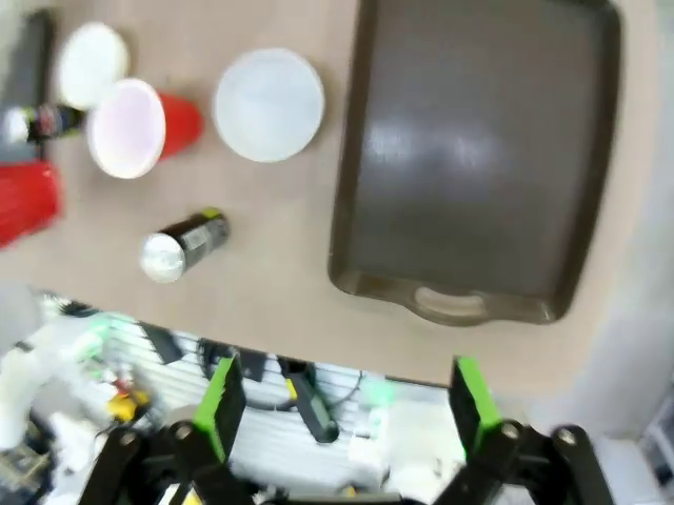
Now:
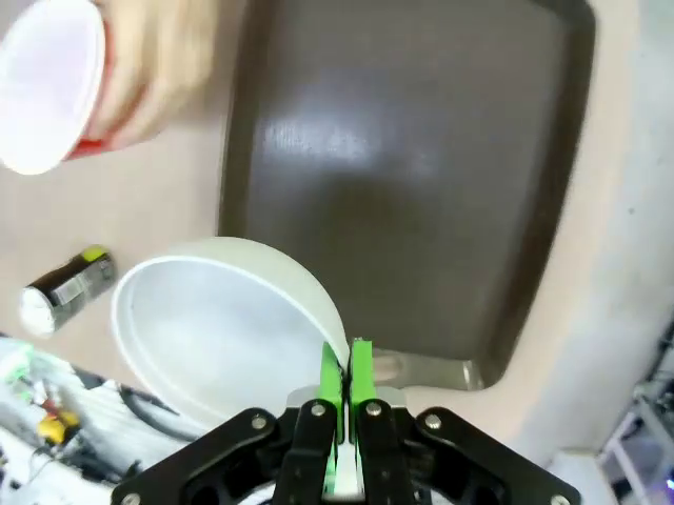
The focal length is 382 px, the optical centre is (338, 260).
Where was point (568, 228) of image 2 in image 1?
[612, 184]
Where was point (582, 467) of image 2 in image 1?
[625, 451]
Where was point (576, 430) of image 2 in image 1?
[619, 415]
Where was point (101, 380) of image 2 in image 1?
[181, 352]
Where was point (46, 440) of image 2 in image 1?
[115, 418]
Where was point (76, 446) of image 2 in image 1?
[145, 424]
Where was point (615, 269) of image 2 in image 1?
[652, 252]
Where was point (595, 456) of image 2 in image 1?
[636, 440]
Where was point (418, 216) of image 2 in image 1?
[497, 172]
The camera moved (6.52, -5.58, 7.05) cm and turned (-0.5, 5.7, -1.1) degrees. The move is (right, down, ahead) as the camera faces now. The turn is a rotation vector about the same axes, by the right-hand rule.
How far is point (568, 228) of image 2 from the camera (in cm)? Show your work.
In image 1: (612, 184)
Lens distortion: too large to triangulate
Estimated depth ≈ 31.5 cm
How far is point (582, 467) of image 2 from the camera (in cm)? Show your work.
In image 1: (625, 451)
Lens distortion: too large to triangulate
Estimated depth ≈ 154.9 cm
